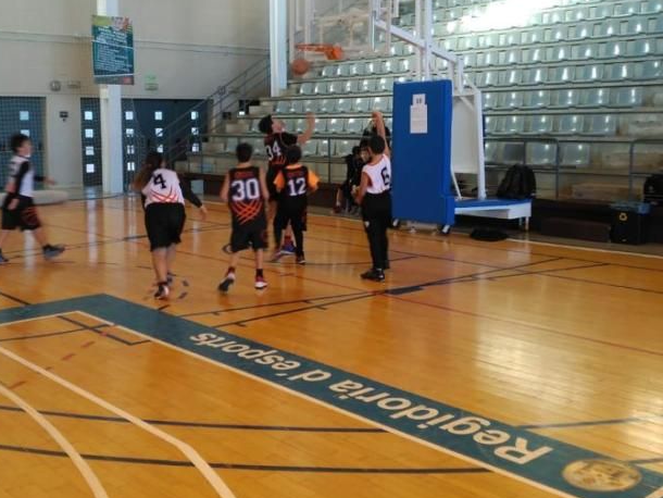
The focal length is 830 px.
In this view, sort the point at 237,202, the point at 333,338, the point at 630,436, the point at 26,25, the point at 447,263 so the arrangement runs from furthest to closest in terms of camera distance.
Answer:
1. the point at 26,25
2. the point at 447,263
3. the point at 237,202
4. the point at 333,338
5. the point at 630,436

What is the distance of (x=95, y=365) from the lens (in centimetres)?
568

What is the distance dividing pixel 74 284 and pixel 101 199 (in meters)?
8.81

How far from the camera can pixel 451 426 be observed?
4692mm

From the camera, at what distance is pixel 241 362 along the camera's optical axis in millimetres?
5811

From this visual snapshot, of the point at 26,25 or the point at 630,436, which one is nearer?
the point at 630,436

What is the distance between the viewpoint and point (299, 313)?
7.23 meters

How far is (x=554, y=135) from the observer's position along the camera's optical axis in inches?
525

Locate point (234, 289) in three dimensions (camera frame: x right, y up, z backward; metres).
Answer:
(-0.96, -0.40, -8.16)

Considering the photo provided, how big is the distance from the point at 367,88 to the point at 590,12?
4.65 m

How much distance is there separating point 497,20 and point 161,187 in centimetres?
1248

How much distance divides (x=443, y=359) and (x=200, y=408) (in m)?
1.90

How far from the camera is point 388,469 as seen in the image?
412 cm

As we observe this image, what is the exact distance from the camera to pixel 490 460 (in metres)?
4.25

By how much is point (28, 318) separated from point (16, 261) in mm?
3056

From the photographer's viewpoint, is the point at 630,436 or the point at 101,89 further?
the point at 101,89

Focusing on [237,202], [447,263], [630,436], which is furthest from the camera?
[447,263]

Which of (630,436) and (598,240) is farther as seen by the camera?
(598,240)

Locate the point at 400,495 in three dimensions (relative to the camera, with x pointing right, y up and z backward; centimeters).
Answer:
(30, -110, -385)

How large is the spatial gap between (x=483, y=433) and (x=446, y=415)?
1.00 feet

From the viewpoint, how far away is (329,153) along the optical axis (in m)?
14.9

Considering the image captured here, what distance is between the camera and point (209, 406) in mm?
4932

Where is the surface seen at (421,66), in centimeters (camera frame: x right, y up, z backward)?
(129, 263, -1198)
